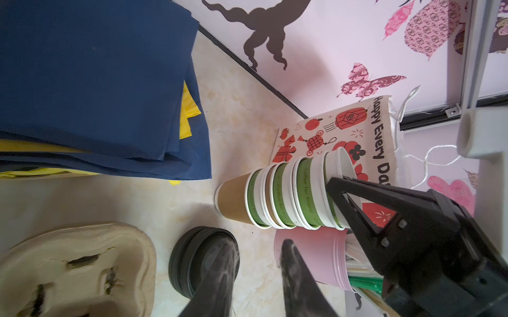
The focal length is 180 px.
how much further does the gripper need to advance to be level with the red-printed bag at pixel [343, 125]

about 28.5cm

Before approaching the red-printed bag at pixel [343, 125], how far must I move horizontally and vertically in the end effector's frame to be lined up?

right: 18.2cm; down: 3.2cm

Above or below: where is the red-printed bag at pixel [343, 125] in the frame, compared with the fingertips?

above

